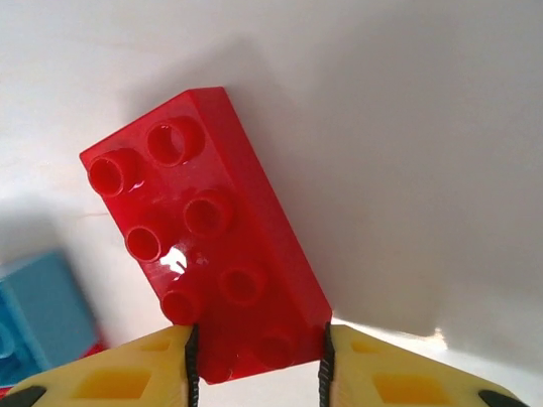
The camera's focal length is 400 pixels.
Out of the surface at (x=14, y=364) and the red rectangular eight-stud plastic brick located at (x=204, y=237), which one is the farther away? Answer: The surface at (x=14, y=364).
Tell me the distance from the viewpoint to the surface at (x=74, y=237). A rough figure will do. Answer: 12 centimetres.
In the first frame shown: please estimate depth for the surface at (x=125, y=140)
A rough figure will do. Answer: 9 centimetres.
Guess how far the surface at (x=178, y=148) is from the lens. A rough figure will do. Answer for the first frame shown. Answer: 8 centimetres.
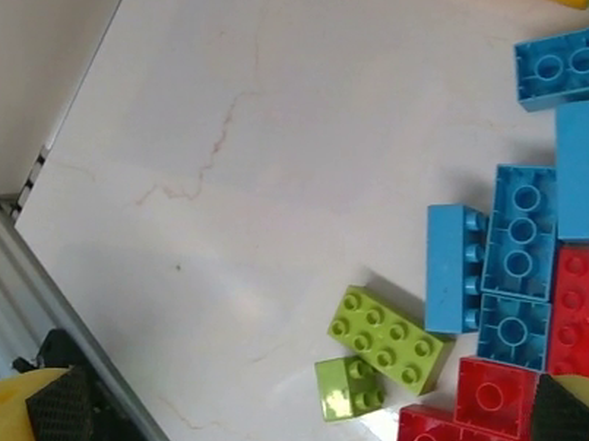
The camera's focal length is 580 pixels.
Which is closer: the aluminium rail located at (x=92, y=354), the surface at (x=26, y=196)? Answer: The aluminium rail located at (x=92, y=354).
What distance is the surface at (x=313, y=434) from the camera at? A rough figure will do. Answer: 35 centimetres.
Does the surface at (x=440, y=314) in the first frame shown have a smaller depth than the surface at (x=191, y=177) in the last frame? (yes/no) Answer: Yes.
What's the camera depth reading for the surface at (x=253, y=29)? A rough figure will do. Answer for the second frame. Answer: 42 centimetres.
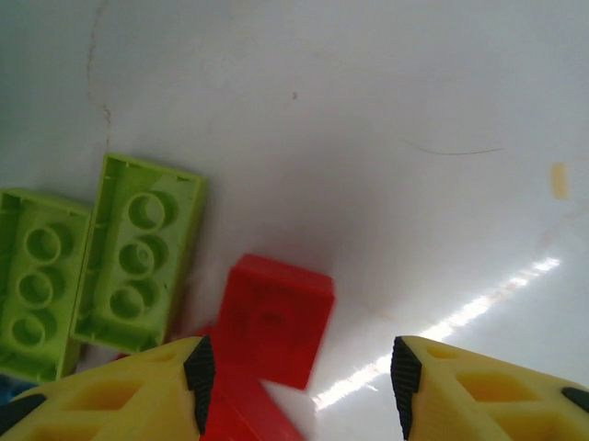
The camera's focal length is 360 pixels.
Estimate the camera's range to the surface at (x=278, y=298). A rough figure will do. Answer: 11 centimetres.
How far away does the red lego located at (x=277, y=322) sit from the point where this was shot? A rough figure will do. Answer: 11 centimetres.
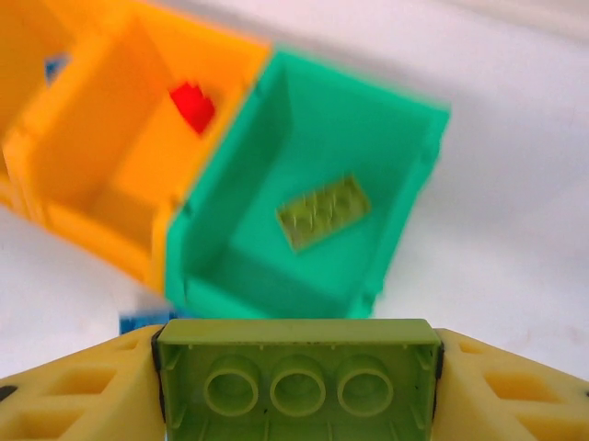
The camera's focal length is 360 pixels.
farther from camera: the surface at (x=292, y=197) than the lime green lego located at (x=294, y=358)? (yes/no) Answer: Yes.
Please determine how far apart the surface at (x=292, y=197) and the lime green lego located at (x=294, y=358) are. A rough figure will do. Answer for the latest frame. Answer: 21 centimetres.
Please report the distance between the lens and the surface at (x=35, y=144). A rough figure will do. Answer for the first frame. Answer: 11 centimetres.
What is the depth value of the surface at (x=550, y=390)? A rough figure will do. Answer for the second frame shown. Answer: 9 centimetres.
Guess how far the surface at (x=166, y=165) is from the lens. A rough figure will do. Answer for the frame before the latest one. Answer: 13 centimetres.
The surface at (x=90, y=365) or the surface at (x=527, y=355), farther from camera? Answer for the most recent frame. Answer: The surface at (x=527, y=355).
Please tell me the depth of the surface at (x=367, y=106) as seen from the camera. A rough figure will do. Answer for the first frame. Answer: 9 centimetres.
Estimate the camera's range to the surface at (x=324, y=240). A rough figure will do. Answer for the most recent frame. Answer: 27 centimetres.
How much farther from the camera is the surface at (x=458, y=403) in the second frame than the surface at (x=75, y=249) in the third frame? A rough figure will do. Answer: 16 centimetres.
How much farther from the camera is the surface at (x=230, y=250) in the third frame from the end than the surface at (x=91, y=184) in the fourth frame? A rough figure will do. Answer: 12 centimetres.
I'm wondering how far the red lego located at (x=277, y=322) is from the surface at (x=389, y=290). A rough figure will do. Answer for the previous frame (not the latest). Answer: 4 centimetres.
